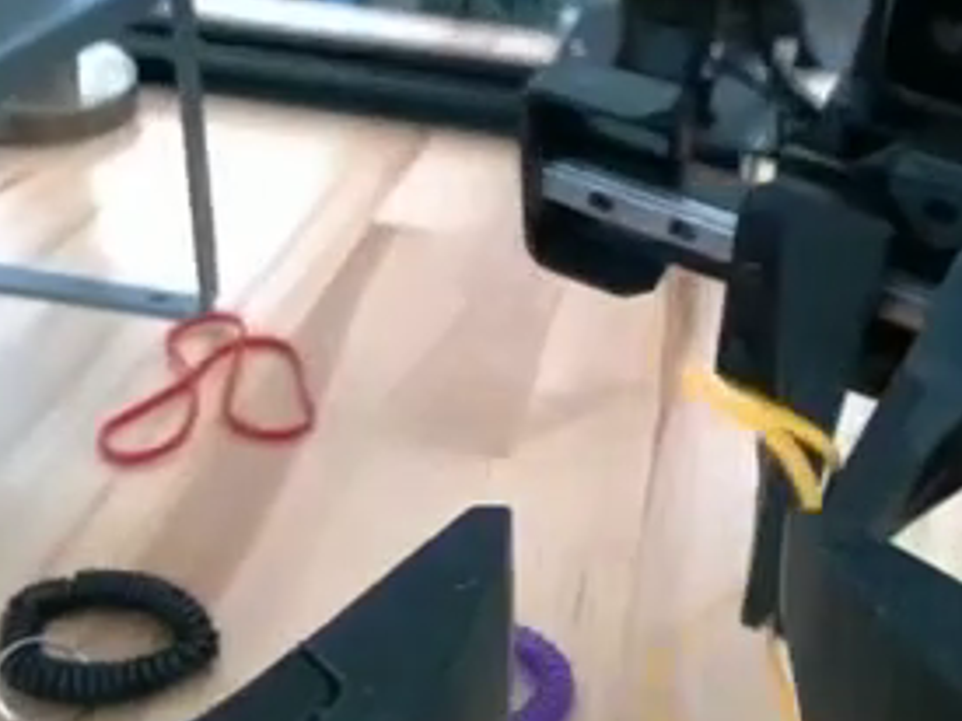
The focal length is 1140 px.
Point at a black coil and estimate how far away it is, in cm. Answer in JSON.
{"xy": [71, 680], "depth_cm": 27.4}
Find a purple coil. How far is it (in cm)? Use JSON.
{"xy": [536, 715], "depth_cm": 28.3}
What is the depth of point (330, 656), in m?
0.074
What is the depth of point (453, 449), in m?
0.376
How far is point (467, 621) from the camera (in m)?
0.080
